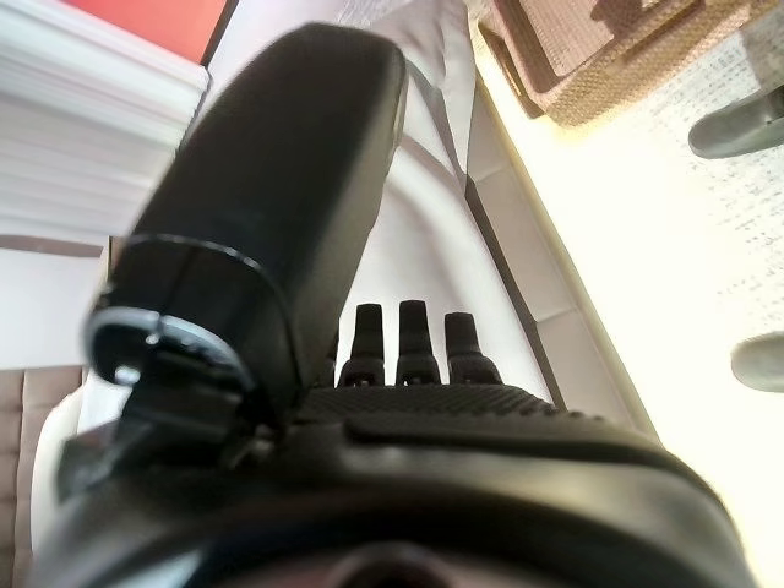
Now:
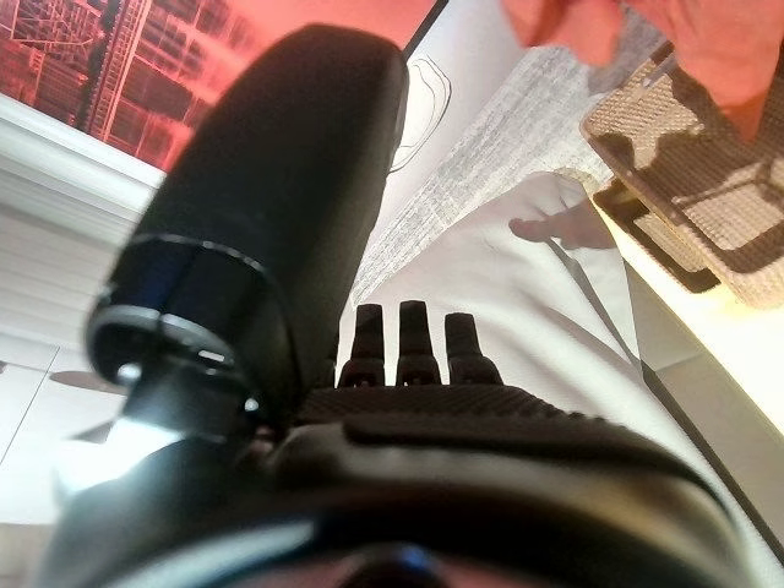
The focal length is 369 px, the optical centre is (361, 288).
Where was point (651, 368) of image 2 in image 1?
[474, 180]
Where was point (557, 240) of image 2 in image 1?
[425, 70]
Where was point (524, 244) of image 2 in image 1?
hidden
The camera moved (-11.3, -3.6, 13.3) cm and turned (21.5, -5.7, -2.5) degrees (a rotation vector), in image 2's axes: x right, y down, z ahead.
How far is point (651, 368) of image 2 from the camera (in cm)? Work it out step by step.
Same point in image 1: (474, 180)
Lens distortion: small
Without the rotation = (474, 180) rotated by (-21.5, 5.7, 2.5) degrees = (513, 326)
Parallax in x = 513 − 651 = -138 px
Pixels from centre = 513 − 361 = 152 px
Depth = (focal length × move right − pixels from centre × move ahead) / parallax = (369 × (-11.3) − 152 × 13.3) / (-138) = (-4169.7 − 2021.6) / (-138) = -6191.3 / (-138) = 44.9 cm
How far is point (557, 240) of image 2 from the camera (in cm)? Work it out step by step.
Same point in image 1: (425, 70)
Lens distortion: small
Without the rotation = (425, 70) rotated by (-21.5, 5.7, 2.5) degrees = (459, 230)
Parallax in x = 459 − 557 = -98 px
Pixels from centre = 459 − 361 = 98 px
Depth = (focal length × move right − pixels from centre × move ahead) / parallax = (369 × (-11.3) − 98 × 13.3) / (-98) = (-4169.7 − 1303.4) / (-98) = -5473.1 / (-98) = 55.8 cm
